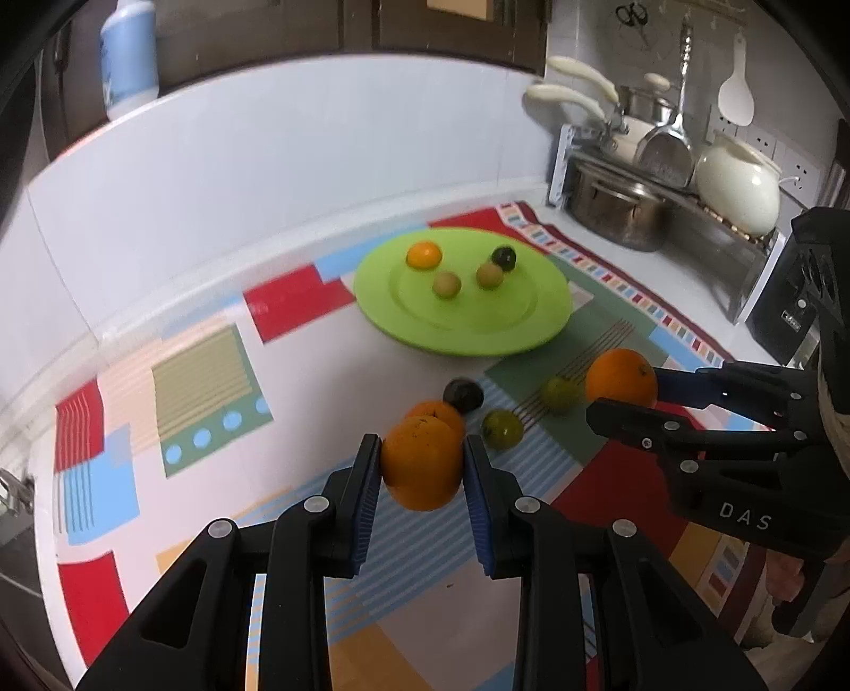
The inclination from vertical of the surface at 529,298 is 75 degrees.
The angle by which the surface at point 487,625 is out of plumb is 90 degrees.
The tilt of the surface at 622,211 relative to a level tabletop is 83 degrees.
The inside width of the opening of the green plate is 20 cm.
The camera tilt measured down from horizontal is 45 degrees.
